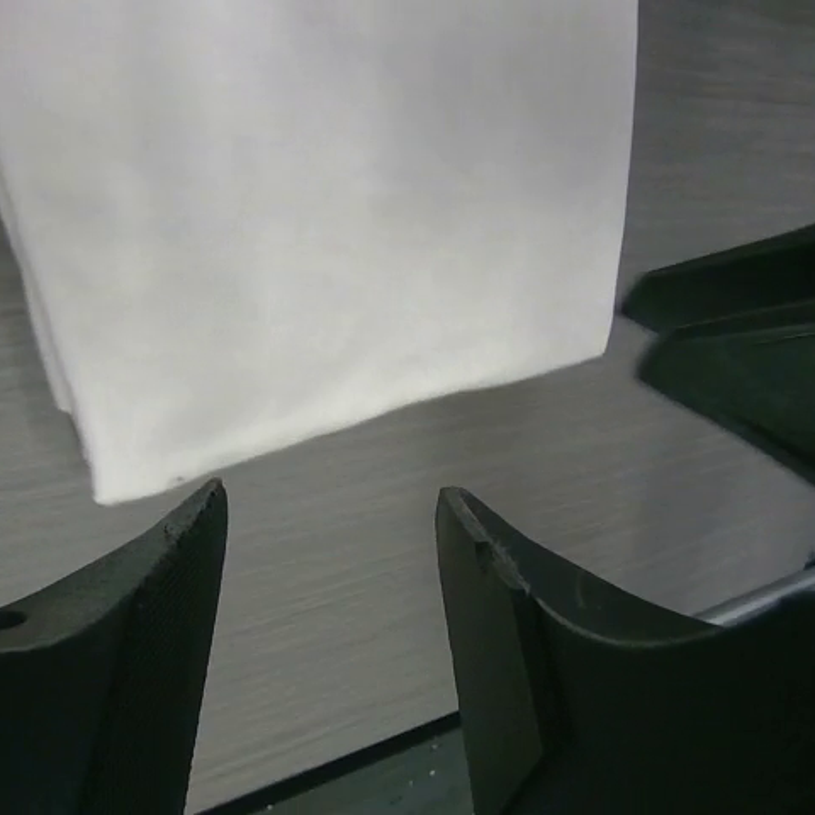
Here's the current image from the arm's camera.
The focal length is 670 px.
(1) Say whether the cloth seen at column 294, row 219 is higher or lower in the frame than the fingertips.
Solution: Higher
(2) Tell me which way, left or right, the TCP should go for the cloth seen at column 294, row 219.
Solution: Left
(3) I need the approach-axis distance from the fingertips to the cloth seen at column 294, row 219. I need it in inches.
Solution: Approx. 4.9 inches
